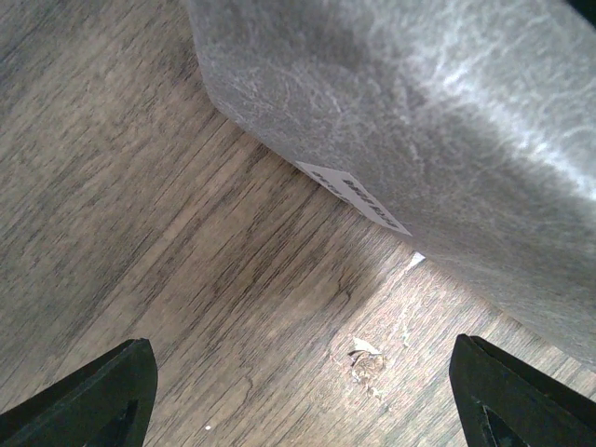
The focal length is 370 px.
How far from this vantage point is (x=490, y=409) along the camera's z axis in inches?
3.05

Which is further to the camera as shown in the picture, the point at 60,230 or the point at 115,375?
the point at 60,230

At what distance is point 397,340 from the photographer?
12.9cm

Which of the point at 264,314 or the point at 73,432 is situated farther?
the point at 264,314

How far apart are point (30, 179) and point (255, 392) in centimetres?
9.9

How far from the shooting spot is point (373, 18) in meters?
0.03

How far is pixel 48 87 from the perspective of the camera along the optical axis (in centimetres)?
10.5

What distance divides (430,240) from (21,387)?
0.13m

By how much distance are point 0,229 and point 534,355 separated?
7.35 inches

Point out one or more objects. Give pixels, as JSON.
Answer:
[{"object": "white label", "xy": [354, 196]}]

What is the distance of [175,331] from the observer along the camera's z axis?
120mm

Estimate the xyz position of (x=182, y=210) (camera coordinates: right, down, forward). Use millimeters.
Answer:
(-37, -5, 114)

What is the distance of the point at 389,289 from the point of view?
126 mm

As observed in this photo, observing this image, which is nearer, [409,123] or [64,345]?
[409,123]

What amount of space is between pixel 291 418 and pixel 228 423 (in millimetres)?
22

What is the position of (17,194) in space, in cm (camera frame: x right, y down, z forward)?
(-8.5, -1.0, 10.8)

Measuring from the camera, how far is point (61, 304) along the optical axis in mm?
114

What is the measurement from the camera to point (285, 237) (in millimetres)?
119
